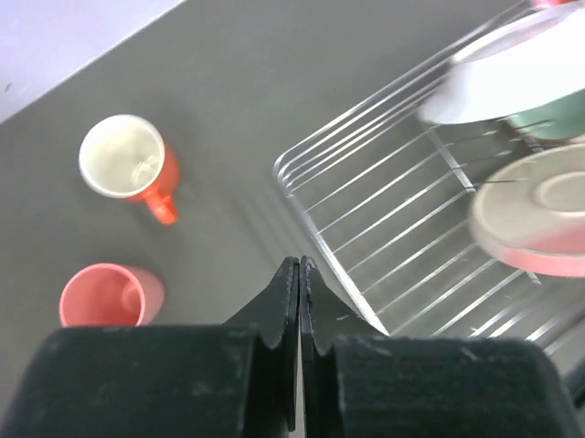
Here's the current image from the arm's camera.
What is the remaining forward travel for the fingers to reach the green bowl seen at 558,120 in mm? No need to be exact. Say it as you would aloud.
=> two hundred eighty-one millimetres
Align with the green bowl seen at 558,120: left or right?
=> right
